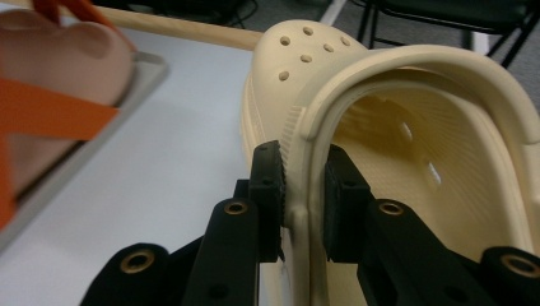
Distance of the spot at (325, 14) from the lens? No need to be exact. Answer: ~155 centimetres.
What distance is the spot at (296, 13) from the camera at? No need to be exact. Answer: ~164 centimetres.
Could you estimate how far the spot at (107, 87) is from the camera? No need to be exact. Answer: ~24 centimetres.
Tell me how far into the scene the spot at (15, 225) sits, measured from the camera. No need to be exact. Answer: ~18 centimetres.
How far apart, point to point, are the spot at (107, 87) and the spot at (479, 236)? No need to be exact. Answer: ~27 centimetres.
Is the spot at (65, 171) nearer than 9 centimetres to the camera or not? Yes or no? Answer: No.
